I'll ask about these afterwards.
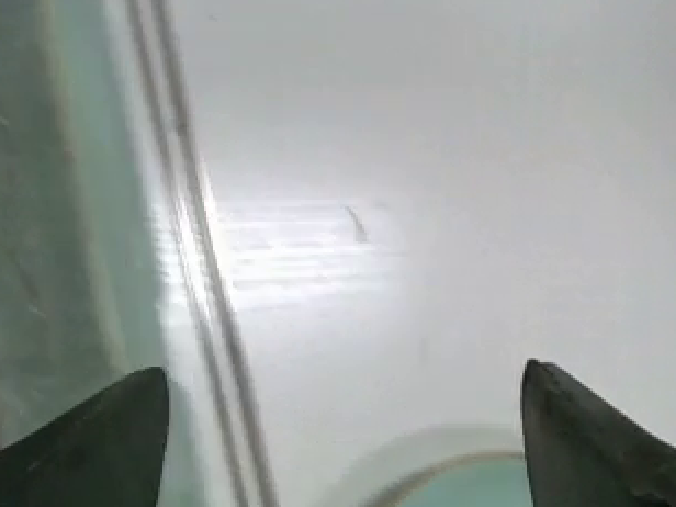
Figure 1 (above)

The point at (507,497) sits 0.39 m from the camera.
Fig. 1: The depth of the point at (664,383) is 0.46 m.
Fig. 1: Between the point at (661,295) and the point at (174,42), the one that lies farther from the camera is the point at (661,295).
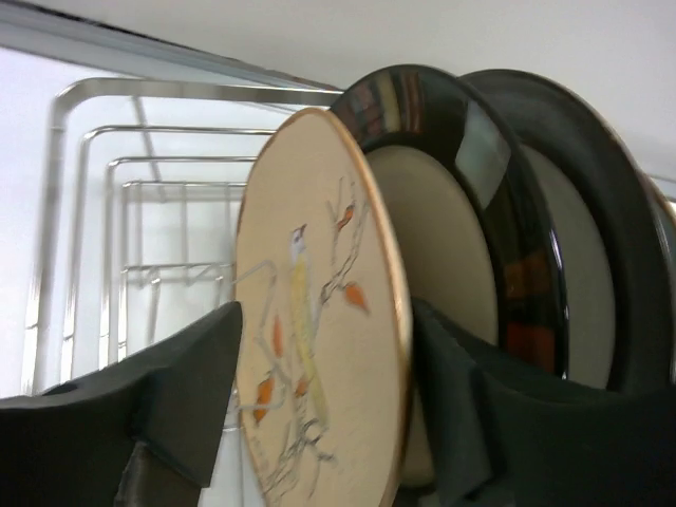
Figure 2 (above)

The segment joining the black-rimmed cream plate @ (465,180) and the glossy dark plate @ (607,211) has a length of 0.05 m.
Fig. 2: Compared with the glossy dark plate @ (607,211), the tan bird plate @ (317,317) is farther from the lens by 0.05 m.
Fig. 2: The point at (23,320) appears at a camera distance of 0.27 m.
